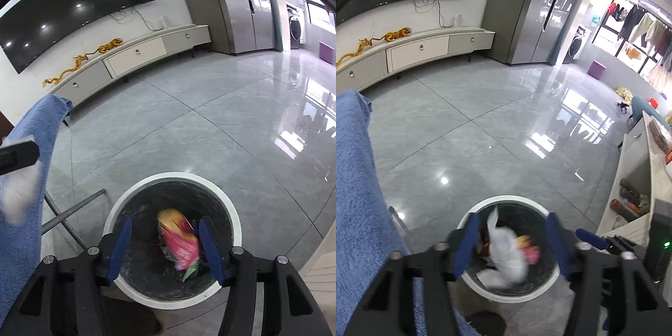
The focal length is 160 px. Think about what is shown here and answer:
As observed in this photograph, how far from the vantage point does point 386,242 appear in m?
0.10

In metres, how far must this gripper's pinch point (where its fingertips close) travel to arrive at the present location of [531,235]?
0.34

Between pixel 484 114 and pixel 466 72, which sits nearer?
pixel 484 114

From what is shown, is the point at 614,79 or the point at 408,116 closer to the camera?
the point at 408,116

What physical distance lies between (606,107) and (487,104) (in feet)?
5.48

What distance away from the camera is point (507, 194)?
67.4 centimetres

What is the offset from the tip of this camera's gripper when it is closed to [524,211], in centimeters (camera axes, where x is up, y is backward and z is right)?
(-7.2, -26.7, 4.5)

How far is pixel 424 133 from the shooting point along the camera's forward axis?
773 mm

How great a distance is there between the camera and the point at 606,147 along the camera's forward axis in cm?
108.5

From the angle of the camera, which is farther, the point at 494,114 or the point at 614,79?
the point at 614,79

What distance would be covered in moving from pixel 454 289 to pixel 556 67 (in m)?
2.81

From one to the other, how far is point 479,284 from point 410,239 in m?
0.38

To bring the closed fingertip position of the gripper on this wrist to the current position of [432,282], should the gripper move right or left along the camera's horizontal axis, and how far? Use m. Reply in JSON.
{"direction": "left", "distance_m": 0.039}

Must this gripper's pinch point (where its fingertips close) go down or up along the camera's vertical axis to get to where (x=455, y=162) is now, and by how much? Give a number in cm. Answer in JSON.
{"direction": "up", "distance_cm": 6.5}

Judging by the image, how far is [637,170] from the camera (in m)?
0.59

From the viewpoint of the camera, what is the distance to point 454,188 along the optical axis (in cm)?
63.7

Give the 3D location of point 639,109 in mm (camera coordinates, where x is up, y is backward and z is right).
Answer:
(743, -1294, 1624)

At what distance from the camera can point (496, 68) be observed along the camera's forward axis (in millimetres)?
1476

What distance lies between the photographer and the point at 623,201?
603mm

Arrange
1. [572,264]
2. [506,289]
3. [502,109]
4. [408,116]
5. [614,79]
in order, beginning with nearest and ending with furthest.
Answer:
1. [572,264]
2. [506,289]
3. [408,116]
4. [502,109]
5. [614,79]

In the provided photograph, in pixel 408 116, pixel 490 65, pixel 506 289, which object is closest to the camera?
pixel 506 289

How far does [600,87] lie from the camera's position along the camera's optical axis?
2242 mm

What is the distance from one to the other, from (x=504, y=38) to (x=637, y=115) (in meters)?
1.75

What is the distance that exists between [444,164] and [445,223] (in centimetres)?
27.4

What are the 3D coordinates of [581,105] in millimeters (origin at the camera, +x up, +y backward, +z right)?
(664, -1416, 794)

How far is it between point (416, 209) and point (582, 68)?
3911 mm

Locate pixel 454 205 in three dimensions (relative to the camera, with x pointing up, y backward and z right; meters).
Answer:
(-0.148, -0.596, -0.199)
